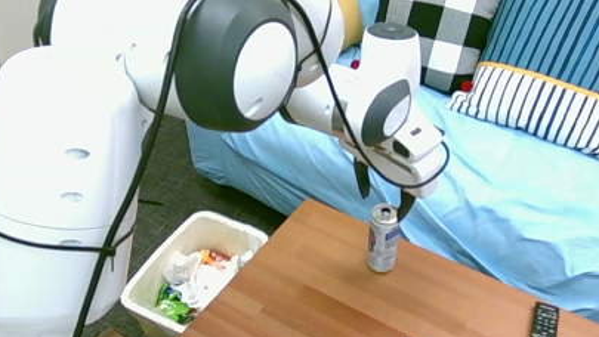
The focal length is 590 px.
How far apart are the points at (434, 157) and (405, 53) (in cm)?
17.2
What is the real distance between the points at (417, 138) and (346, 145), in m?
0.166
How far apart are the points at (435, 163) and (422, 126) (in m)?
0.059
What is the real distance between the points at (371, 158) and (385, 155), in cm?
3.5
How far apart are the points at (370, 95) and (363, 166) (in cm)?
26.8
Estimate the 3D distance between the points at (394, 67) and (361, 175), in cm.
28.2
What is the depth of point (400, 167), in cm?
91.6
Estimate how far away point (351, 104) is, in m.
0.755
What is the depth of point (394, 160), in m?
0.921
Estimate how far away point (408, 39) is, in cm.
77.0
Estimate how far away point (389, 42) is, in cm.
76.5
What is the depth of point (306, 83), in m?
0.593
